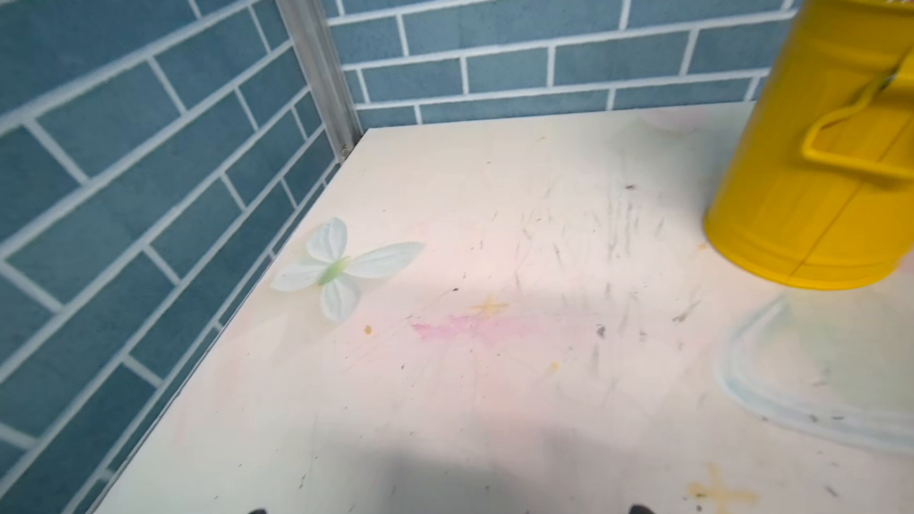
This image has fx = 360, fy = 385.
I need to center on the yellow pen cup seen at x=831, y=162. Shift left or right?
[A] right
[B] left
A
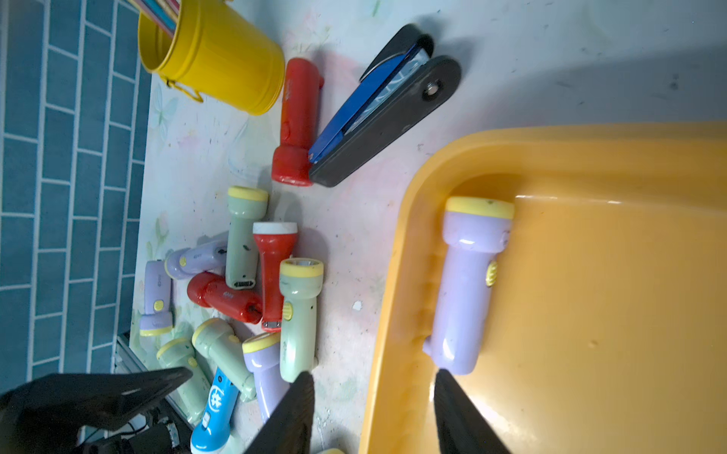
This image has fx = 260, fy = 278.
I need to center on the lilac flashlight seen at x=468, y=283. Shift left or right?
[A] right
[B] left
A
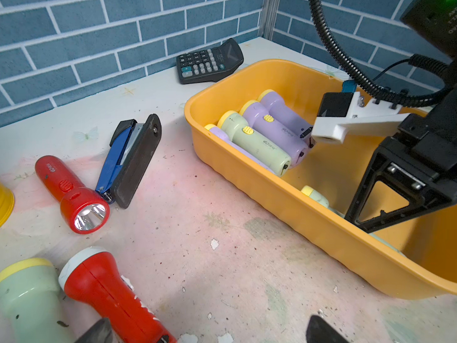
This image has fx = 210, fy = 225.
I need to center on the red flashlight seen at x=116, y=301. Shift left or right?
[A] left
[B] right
A
